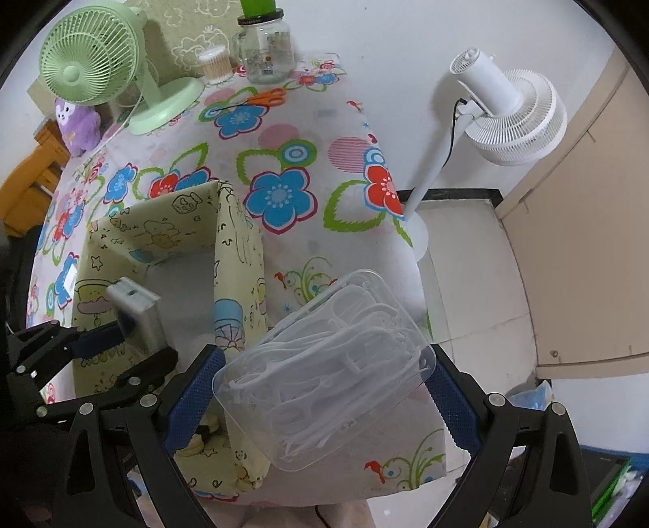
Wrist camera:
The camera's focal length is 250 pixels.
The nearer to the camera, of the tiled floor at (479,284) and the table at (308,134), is the table.
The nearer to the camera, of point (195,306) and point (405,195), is point (195,306).
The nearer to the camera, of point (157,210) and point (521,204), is point (157,210).
